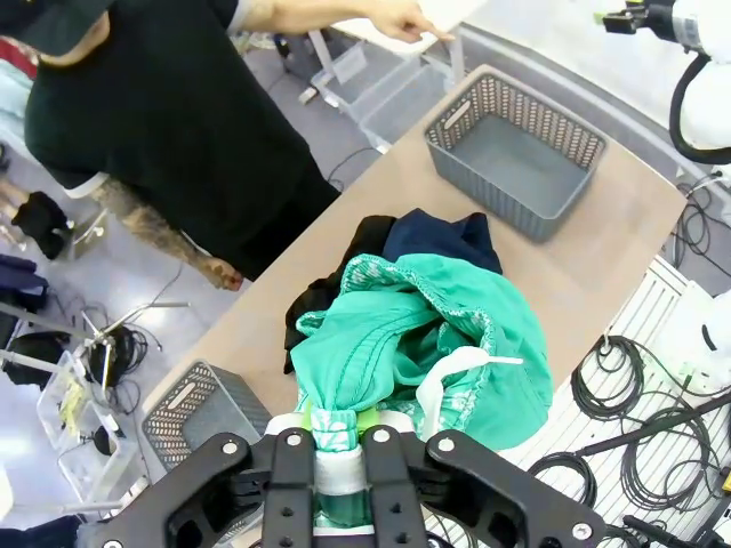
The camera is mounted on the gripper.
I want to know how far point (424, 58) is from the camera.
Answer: Looks like 212.5 centimeters.
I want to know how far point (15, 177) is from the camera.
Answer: Looks like 310.0 centimeters.
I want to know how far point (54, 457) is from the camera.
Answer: Looks like 207.6 centimeters.
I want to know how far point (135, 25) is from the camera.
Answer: Looks like 50.8 centimeters.
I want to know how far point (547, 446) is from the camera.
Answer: Looks like 75.1 centimeters.
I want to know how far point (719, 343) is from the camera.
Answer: Looks like 54.4 centimeters.
